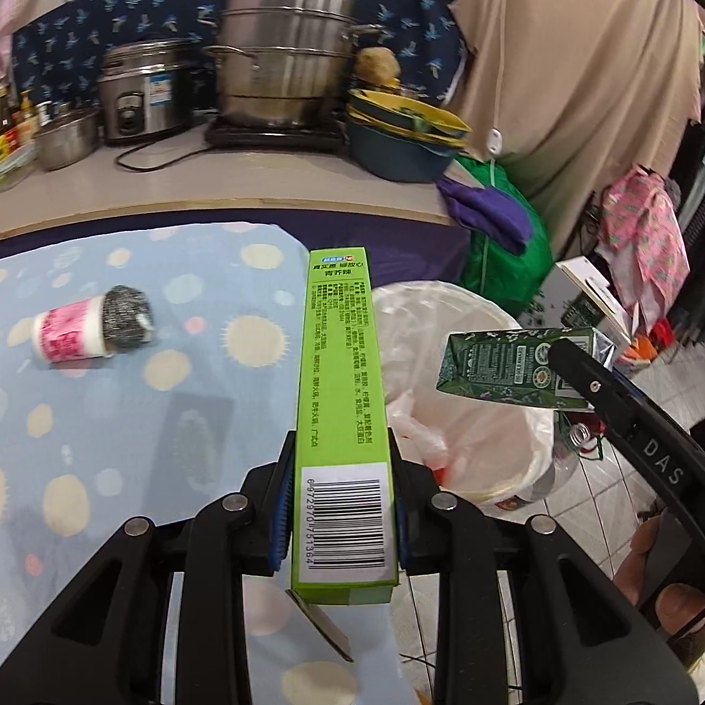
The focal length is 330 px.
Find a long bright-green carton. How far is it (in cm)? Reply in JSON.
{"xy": [343, 391], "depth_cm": 10.6}
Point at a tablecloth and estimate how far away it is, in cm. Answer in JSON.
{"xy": [65, 434], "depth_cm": 21.8}
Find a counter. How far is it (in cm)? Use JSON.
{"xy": [240, 184], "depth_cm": 45.9}
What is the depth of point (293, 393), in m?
0.299
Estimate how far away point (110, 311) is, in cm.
25.3
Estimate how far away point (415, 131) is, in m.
0.439
